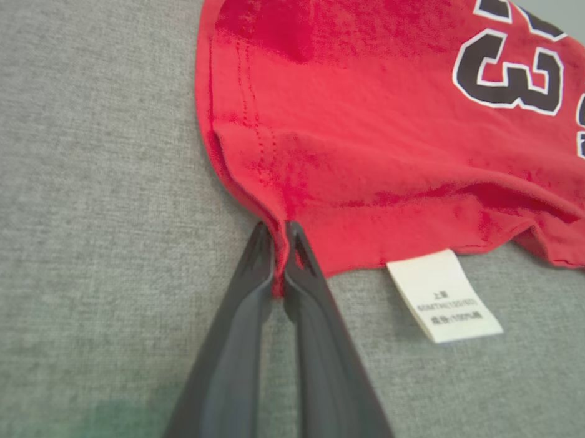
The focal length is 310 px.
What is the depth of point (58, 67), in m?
0.107
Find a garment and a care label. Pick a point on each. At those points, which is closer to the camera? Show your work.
Garment: pixel (419, 125), depth: about 16.1 cm
Care label: pixel (452, 316), depth: about 9.6 cm
Depths: 9.6 < 16.1
Closer to the camera: care label
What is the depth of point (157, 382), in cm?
7.3
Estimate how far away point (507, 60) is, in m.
0.178
